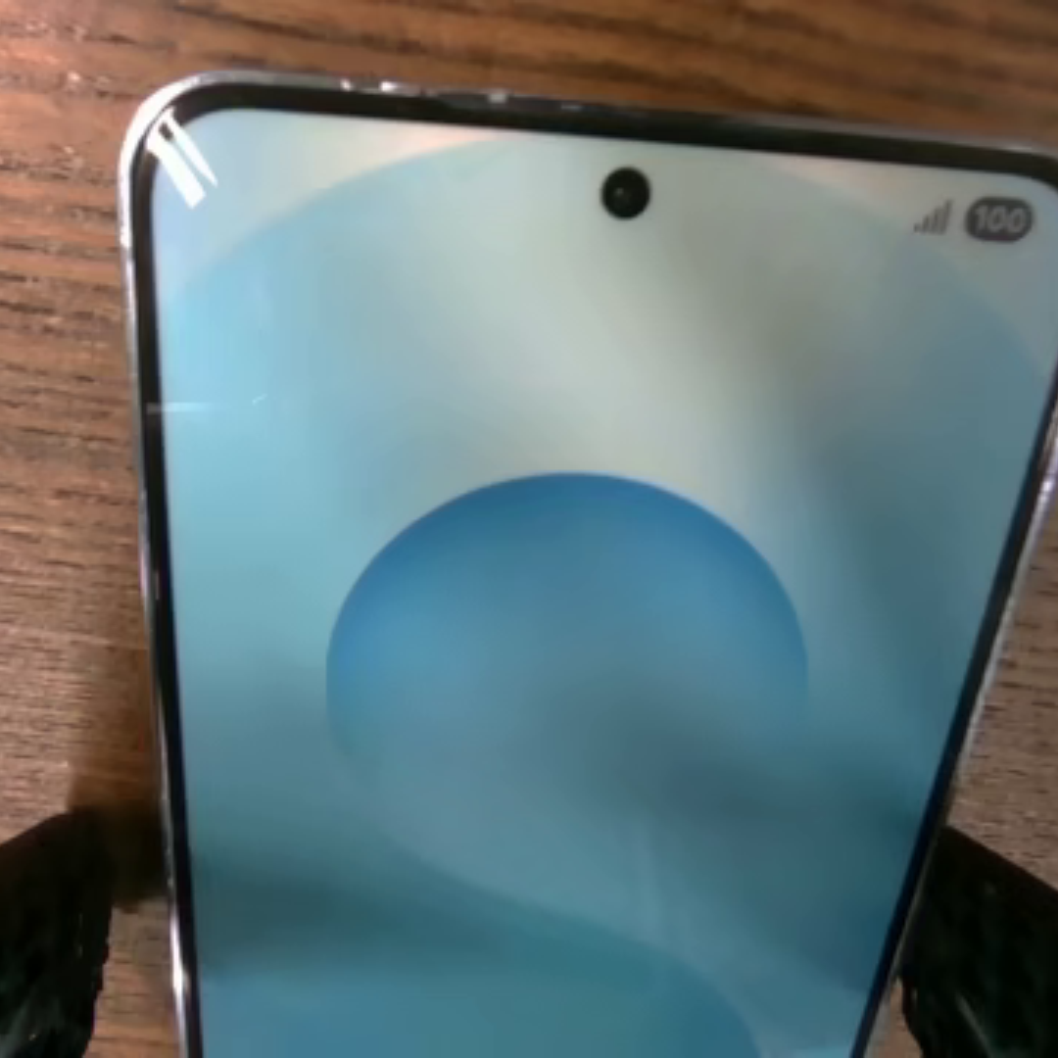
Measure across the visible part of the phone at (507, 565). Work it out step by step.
Real size: about 7.3 cm
Edge pixels: (145, 565), (1021, 565)
Size in pixels = 1021 - 145 = 876 px
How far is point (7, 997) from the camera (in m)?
0.080
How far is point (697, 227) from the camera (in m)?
0.069
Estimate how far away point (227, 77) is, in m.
0.070
